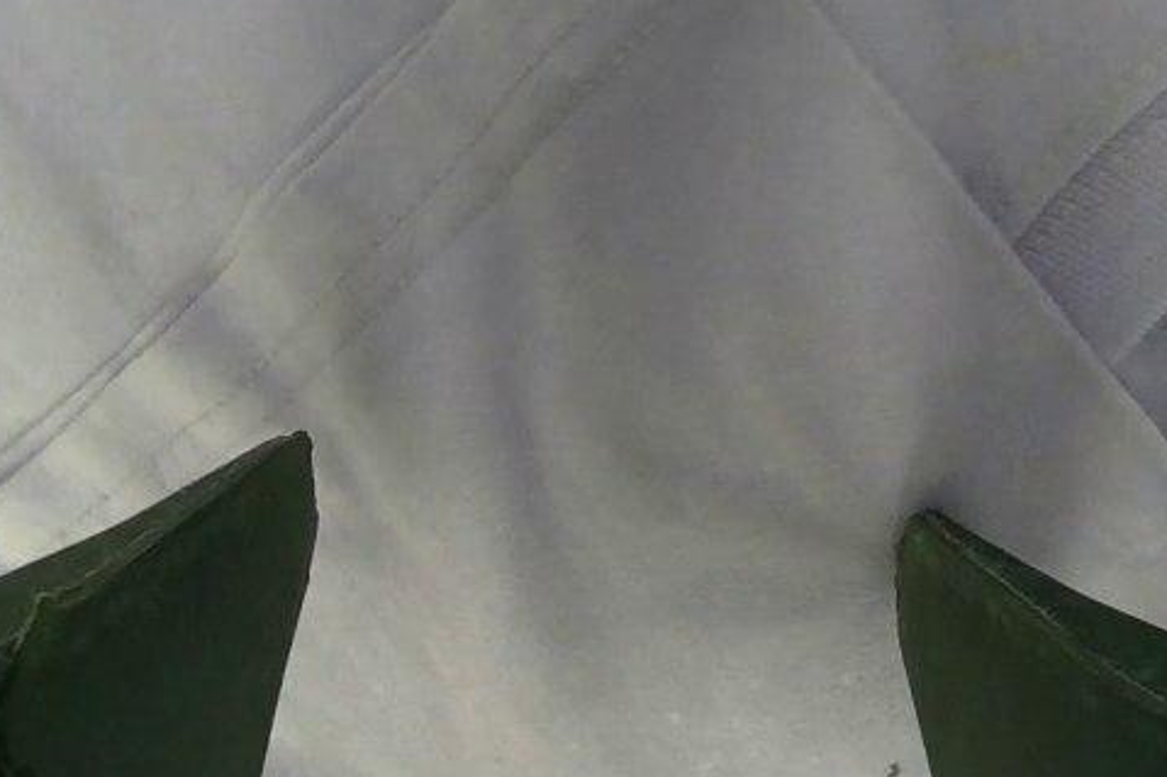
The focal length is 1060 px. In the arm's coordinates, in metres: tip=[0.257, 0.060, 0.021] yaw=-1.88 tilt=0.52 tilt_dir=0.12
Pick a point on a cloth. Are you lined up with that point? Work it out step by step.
Cloth: at (758, 188)
Going straight down, the gripper lands at: (616, 491)
Offset right in the image ≈ 0.020 m
Offset up in the image ≈ 0.047 m
Image right, in the arm's axes = (cos(yaw), sin(yaw)) = (cos(-1.88), sin(-1.88)) = (-0.304, -0.953)
Image up, in the arm's axes = (-sin(yaw), cos(yaw)) = (0.953, -0.304)
Move = offset right * image right + offset up * image up = 0.020 * (-0.304, -0.953) + 0.047 * (0.953, -0.304) = (0.039, -0.033) m
Target = tip + move = (0.257, 0.060) + (0.039, -0.033) = (0.296, 0.027) m
Distance to move = sqrt(0.039^2 + (-0.033)^2) = 0.051 m
Lined up (within 0.02 m)? 0.051 >= 0.02, so no
